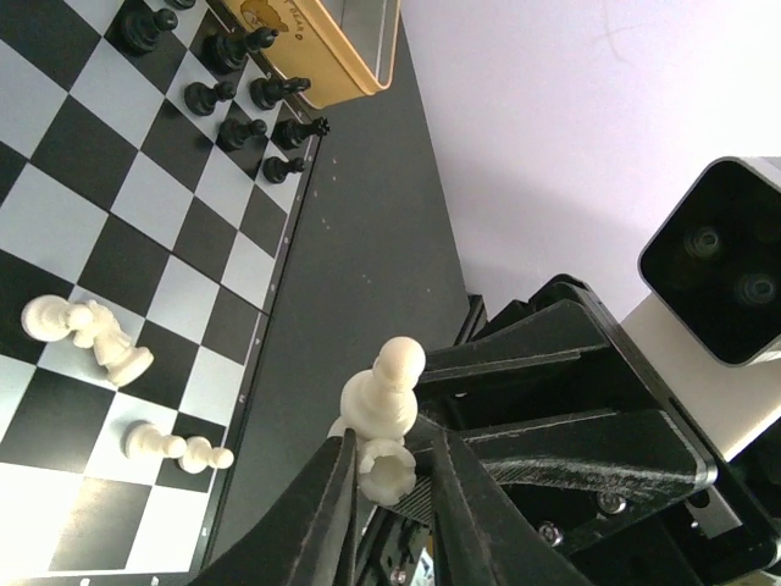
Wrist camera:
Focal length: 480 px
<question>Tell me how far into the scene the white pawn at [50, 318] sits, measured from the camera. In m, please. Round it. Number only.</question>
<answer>0.16</answer>
